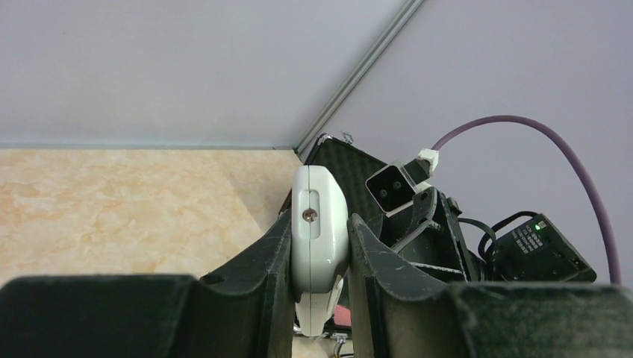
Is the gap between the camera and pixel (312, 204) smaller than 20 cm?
Yes.
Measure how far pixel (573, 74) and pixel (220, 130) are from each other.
75.7 cm.
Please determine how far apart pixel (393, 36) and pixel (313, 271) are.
87.1 cm.
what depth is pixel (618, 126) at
59.6 cm.
